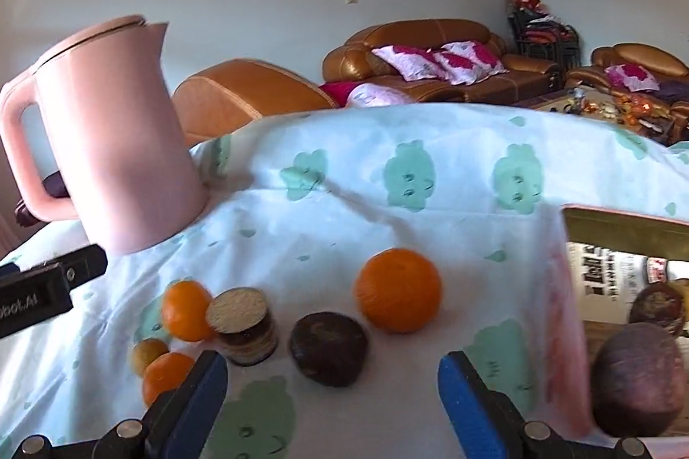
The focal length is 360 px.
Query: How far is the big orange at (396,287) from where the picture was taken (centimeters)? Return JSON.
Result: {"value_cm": 17.7}
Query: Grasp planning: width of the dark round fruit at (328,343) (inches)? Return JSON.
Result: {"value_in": 1.4}
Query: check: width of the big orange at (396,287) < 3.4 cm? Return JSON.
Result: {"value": false}
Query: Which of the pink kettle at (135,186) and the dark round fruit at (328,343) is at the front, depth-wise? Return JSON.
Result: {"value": "dark round fruit"}
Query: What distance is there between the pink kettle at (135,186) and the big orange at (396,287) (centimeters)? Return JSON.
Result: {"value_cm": 24.9}
